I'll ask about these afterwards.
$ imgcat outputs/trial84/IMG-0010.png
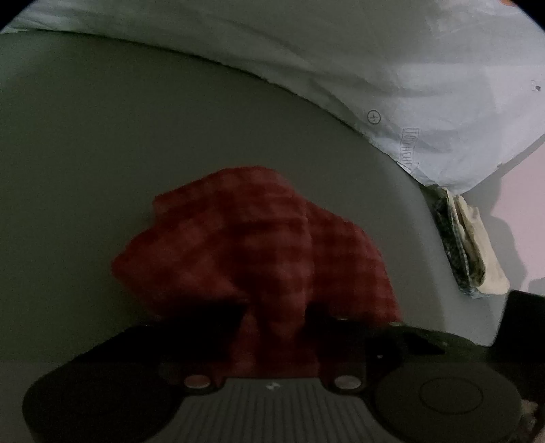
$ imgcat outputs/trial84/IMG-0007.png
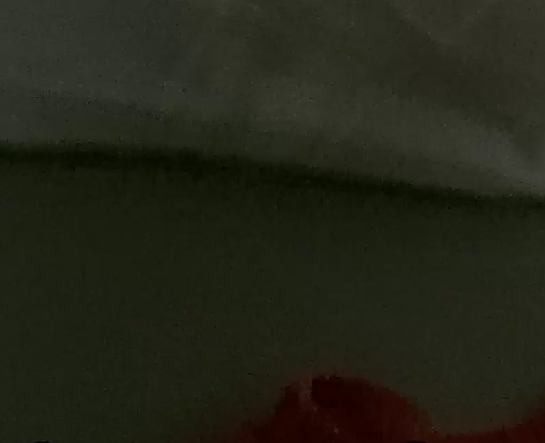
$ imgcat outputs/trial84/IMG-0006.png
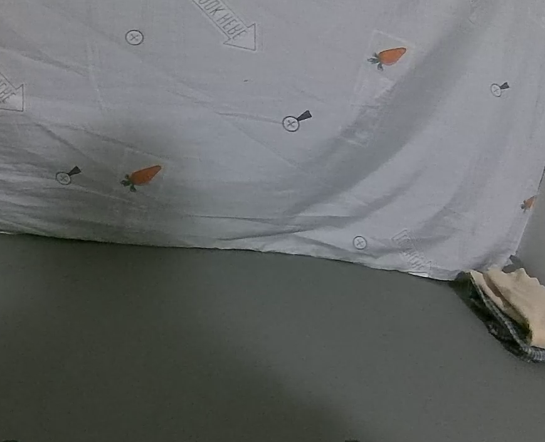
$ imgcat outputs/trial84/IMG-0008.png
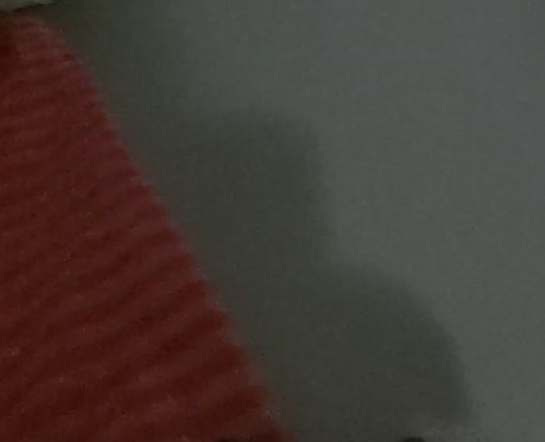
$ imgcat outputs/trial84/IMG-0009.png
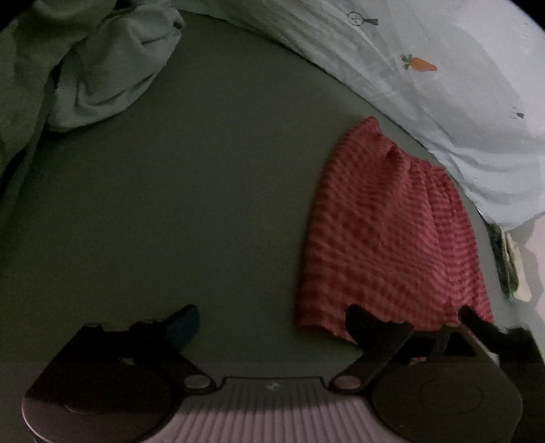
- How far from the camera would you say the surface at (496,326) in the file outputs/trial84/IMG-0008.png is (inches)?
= 7.6
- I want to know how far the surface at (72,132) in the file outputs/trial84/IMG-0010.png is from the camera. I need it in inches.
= 5.9
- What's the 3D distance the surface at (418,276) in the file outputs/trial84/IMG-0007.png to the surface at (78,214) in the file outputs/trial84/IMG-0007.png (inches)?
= 4.8
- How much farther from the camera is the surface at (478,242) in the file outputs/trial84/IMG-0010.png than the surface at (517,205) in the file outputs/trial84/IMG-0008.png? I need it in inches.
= 7.9
